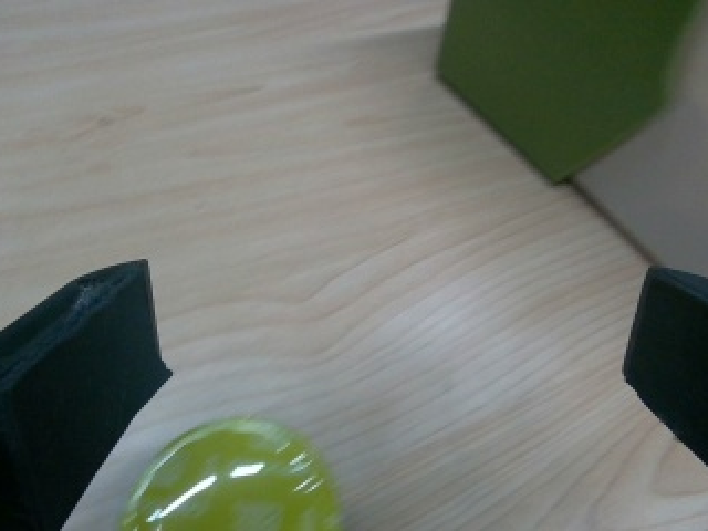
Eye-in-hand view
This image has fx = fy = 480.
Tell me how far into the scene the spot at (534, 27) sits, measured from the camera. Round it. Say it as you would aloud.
Twenty-three centimetres.

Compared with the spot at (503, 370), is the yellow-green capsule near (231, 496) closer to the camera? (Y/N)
Y.

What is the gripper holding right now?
Nothing, its jaws are open

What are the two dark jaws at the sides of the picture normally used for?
Gripping and picking up objects

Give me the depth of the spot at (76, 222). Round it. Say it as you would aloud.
Twenty-two centimetres.

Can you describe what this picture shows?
Two dark gripper jaws are open above a light wood-grain surface, with a shiny yellow-green rounded object at the bottom and a blurry green block-like object at the upper right.

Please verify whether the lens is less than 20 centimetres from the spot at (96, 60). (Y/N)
N.

